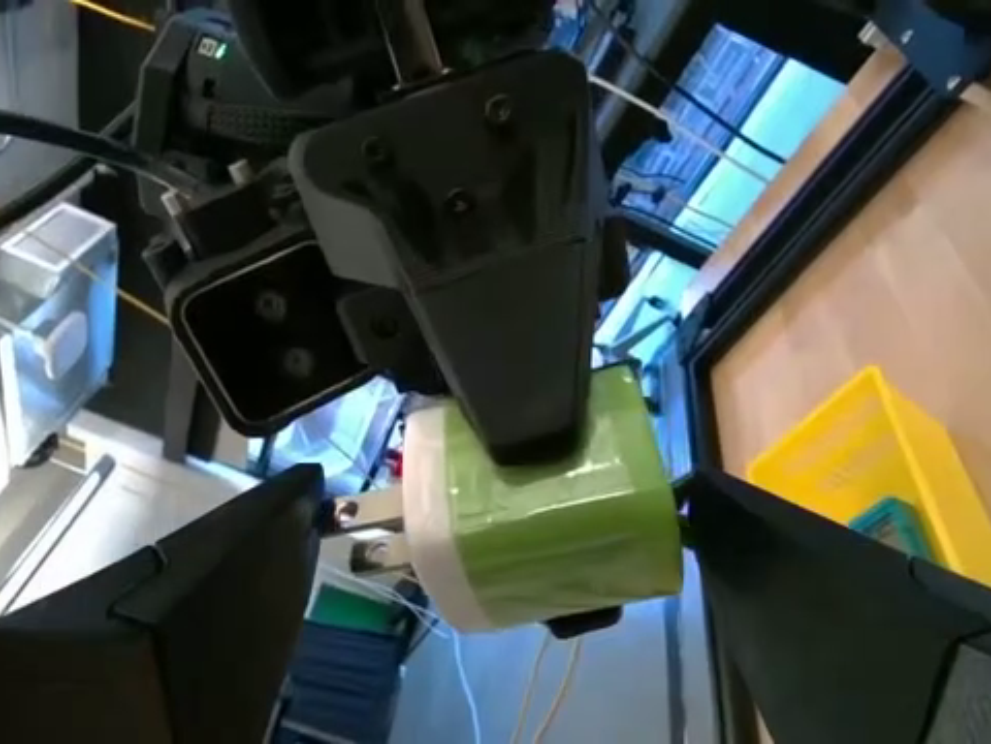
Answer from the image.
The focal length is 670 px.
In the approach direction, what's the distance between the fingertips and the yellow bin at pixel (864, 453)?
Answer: About 27.5 cm
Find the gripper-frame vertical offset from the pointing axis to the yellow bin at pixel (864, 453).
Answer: 12.8 cm down
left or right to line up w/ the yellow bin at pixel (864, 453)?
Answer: Right
